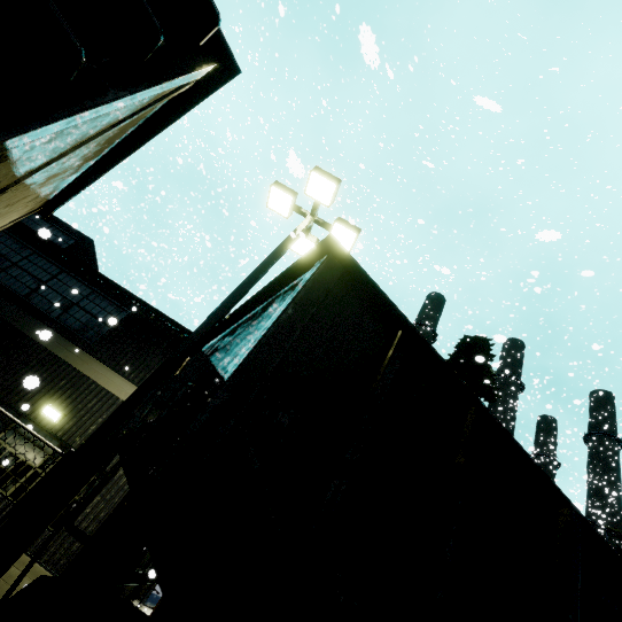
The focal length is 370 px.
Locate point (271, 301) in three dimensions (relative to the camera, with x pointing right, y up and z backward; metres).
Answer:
(-0.28, 0.07, -2.61)

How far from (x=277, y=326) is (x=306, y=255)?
2.19 feet

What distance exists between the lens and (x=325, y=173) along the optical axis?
26.6 feet

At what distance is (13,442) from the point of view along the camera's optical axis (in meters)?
8.73

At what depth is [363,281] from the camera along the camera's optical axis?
2221 mm

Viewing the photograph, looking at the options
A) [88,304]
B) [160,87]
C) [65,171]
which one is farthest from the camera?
[88,304]

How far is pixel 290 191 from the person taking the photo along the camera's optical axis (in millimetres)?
8877

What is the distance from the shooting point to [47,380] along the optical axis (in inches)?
378

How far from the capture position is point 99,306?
37.2 feet

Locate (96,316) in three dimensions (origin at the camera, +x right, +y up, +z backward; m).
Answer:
(-6.53, -0.16, -11.16)

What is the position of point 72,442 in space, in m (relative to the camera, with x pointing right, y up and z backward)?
(-5.84, -3.22, -8.92)

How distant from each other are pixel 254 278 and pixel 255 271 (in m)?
0.19

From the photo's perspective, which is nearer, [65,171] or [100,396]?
[65,171]

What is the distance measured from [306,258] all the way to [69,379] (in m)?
10.1

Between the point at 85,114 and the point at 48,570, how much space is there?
31.9ft

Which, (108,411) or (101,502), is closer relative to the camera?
(101,502)

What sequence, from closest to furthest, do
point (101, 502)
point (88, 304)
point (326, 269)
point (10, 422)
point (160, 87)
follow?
point (160, 87) → point (326, 269) → point (101, 502) → point (10, 422) → point (88, 304)

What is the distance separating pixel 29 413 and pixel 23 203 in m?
8.65

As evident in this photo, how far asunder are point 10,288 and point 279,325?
12.7m

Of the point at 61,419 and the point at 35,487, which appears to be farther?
the point at 61,419

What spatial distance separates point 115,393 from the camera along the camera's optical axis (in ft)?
32.3

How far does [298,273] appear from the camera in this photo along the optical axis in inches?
96.2

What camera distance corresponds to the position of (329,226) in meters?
8.93
